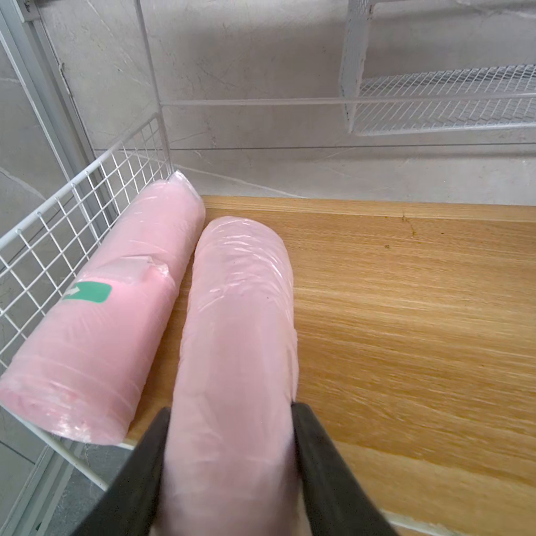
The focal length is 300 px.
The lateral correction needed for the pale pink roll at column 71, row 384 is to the left.
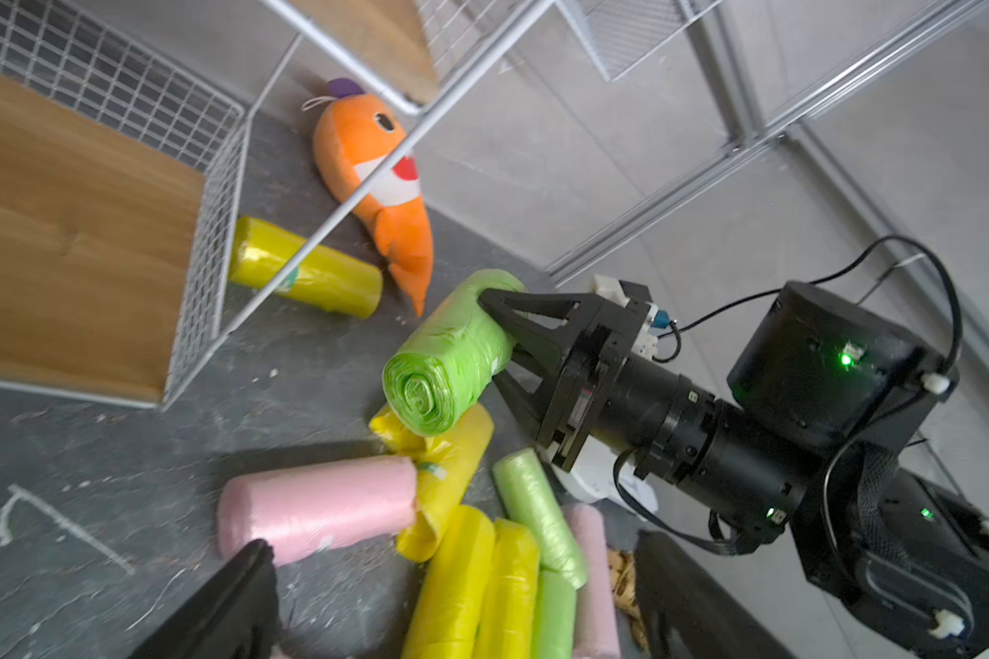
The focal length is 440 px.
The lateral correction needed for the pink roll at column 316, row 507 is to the left.
